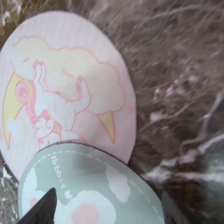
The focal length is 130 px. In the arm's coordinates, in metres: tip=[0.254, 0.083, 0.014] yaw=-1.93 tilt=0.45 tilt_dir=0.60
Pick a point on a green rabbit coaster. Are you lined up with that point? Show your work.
Green rabbit coaster: at (83, 172)
Spot straight below the gripper: (119, 171)
Gap right in the picture ≈ -0.033 m
Gap up in the picture ≈ -0.009 m
Picture right, in the arm's axes = (cos(yaw), sin(yaw)) = (cos(-1.93), sin(-1.93)) = (-0.352, -0.936)
Picture up, in the arm's axes = (-sin(yaw), cos(yaw)) = (0.936, -0.352)
Move = gap right × picture right + gap up × picture up = -0.033 × (-0.352, -0.936) + (-0.009) × (0.936, -0.352) = (0.003, 0.034) m
Goal = tip + move = (0.254, 0.083) + (0.003, 0.034) = (0.257, 0.117) m
Length of the move = √(0.003² + 0.034²) = 0.034 m
Lined up (within 0.02 m)? 0.034 ≥ 0.02, so no
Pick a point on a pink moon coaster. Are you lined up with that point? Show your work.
Pink moon coaster: at (64, 80)
Spot straight below the gripper: (119, 171)
Gap right in the picture ≈ -0.059 m
Gap up in the picture ≈ 0.066 m
Picture right, in the arm's axes = (cos(yaw), sin(yaw)) = (cos(-1.93), sin(-1.93)) = (-0.352, -0.936)
Picture up, in the arm's axes = (-sin(yaw), cos(yaw)) = (0.936, -0.352)
Move = gap right × picture right + gap up × picture up = -0.059 × (-0.352, -0.936) + 0.066 × (0.936, -0.352) = (0.083, 0.032) m
Goal = tip + move = (0.254, 0.083) + (0.083, 0.032) = (0.337, 0.115) m
Length of the move = √(0.083² + 0.032²) = 0.089 m
Lined up (within 0.02 m)? 0.089 ≥ 0.02, so no
